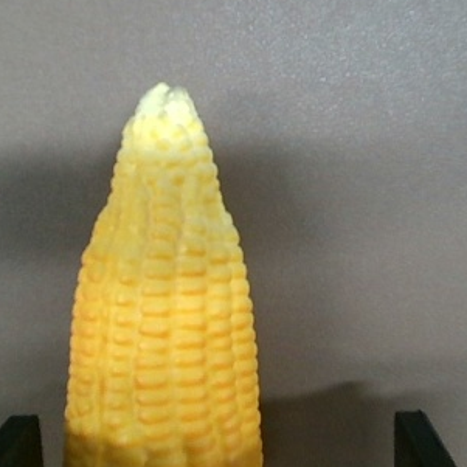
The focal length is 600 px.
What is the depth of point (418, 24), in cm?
15.3
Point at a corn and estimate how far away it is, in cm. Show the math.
Position in the image: (165, 340)
Endpoints: (72, 328), (253, 328)
Apparent span = 253 - 72 = 181 px
True span ≈ 4.0 cm
Depth = focal length * true span / apparent span = 600 * 4.0 / 181 = 13.3 cm
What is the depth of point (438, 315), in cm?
16.2
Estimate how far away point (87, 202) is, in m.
0.157
